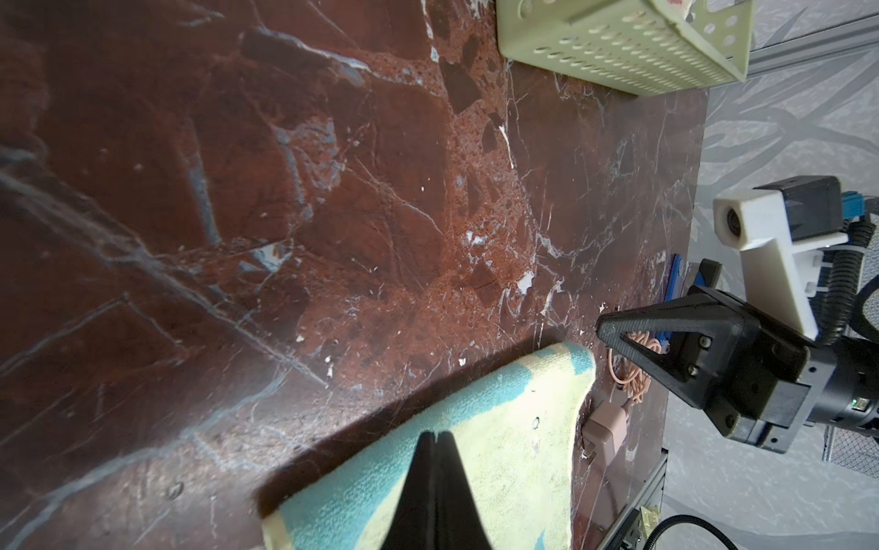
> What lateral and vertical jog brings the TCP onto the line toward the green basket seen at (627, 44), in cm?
11.2 to the right; 11.8 up
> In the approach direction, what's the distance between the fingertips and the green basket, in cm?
15.0
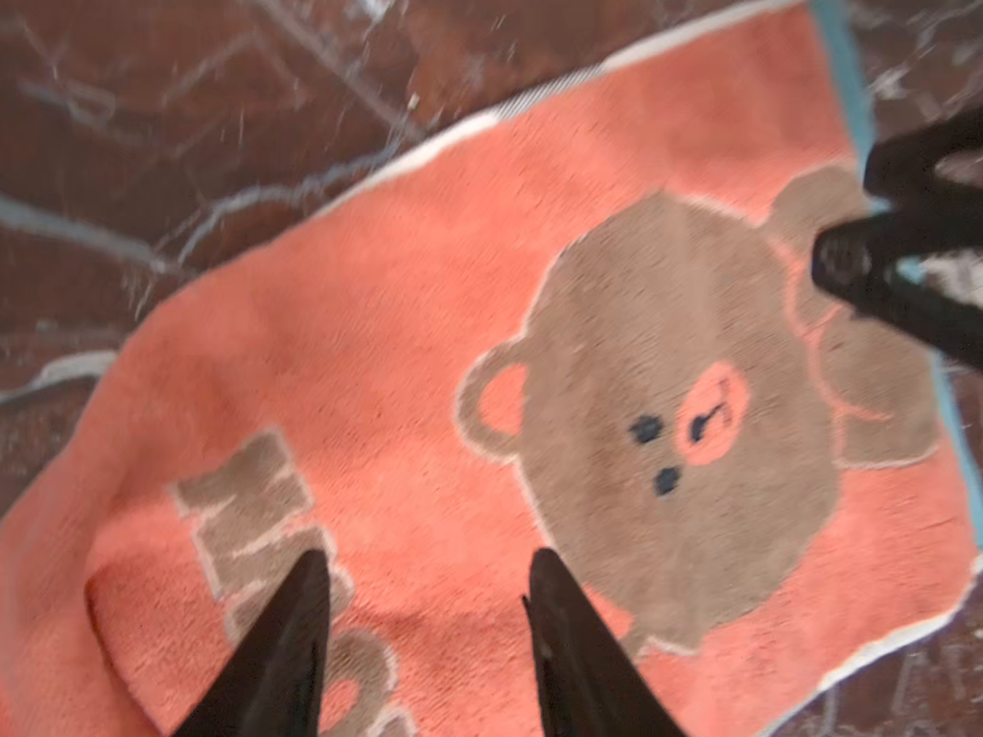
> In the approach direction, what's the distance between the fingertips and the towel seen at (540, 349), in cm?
8.5
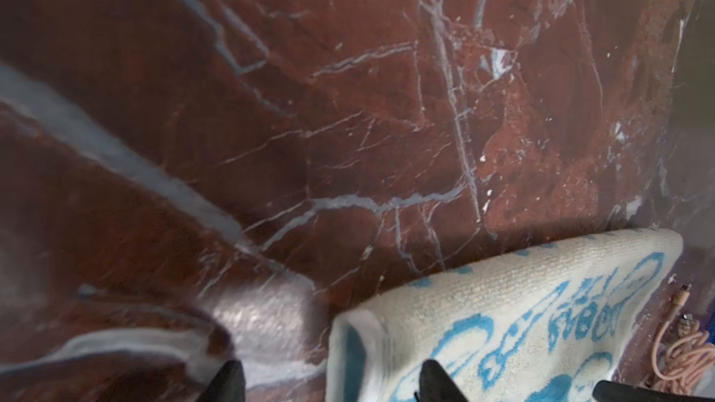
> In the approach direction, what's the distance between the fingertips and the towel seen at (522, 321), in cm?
4.9
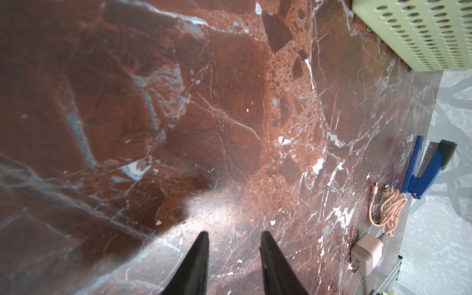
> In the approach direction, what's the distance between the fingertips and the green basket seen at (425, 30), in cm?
15.4
